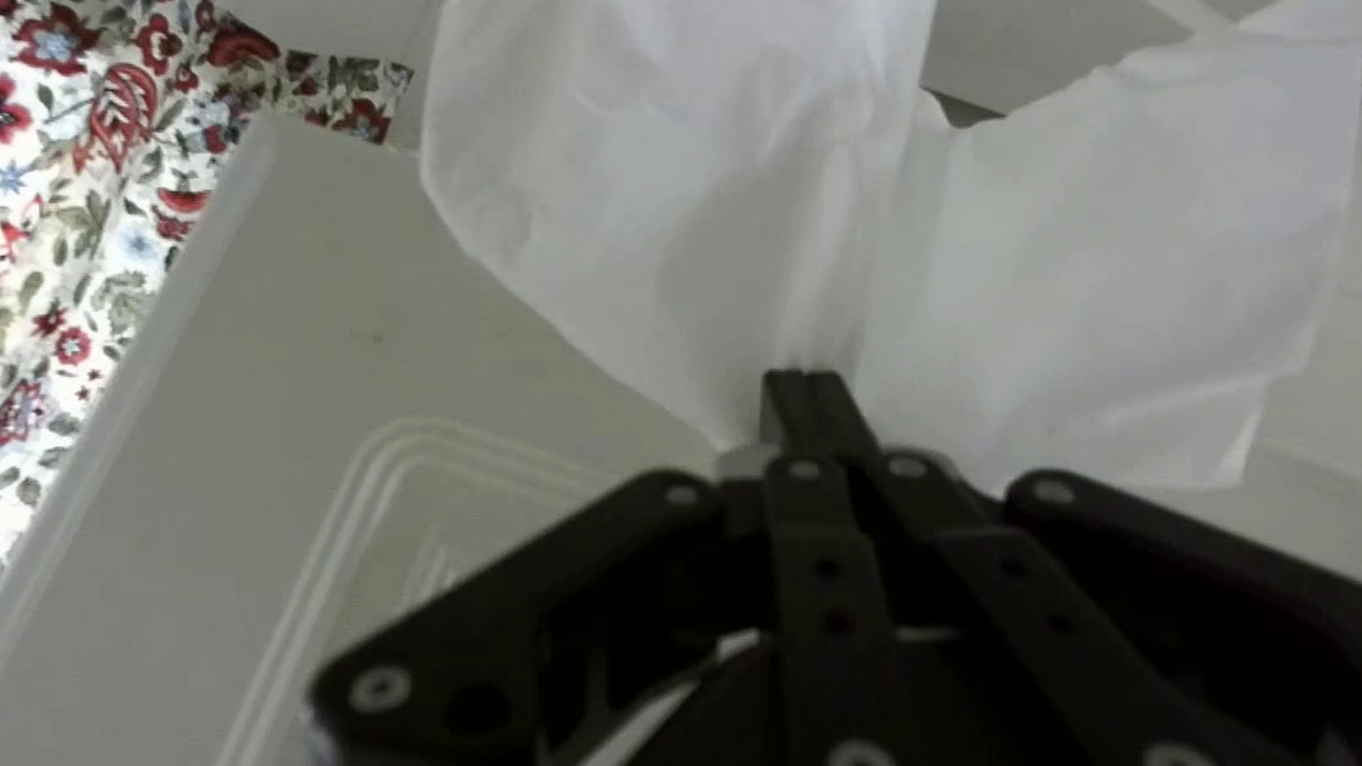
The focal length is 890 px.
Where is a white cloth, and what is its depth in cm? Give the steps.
Location: (692, 113)
Opposite edges: (425, 100), (1335, 254)
Size in the image = √((1335 - 425)² + (254 - 100)²) = 923 px
Physical size ≈ 17.1 cm
Depth = focal length × physical size / size in the image = 890 × 17.1 / 923 = 16.5 cm
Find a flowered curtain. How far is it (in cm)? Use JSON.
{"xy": [50, 198], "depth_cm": 49.6}
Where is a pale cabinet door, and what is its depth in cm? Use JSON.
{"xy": [291, 366], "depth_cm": 19.8}
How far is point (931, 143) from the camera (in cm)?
16.7
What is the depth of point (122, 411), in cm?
19.3
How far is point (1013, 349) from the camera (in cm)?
16.9
